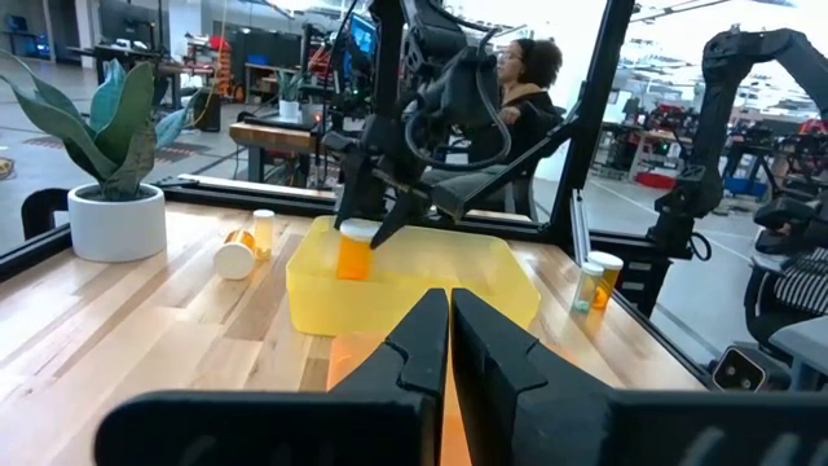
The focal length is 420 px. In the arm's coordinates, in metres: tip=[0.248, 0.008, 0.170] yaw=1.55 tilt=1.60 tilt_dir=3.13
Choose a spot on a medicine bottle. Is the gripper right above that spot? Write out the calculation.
Medicine bottle: at (355, 254)
Spot straight below the gripper: below the image
Error right in the image: about -0.069 m
Error up in the image: about 0.379 m
Image right, in the arm's axes = (cos(yaw), sin(yaw)) = (cos(1.55), sin(1.55)) = (0.021, 1.000)
Image up, in the arm's axes = (-sin(yaw), cos(yaw)) = (-1.000, 0.021)
Move = error right * image right + error up * image up = -0.069 * (0.021, 1.000) + 0.379 * (-1.000, 0.021) = (-0.380, -0.061) m
Goal = tip + move = (0.248, 0.008) + (-0.380, -0.061) = (-0.132, -0.053) m
Length of the move = sqrt((-0.380)^2 + (-0.061)^2) = 0.385 m
Lined up (within 0.02 m)? 0.385 >= 0.02, so no
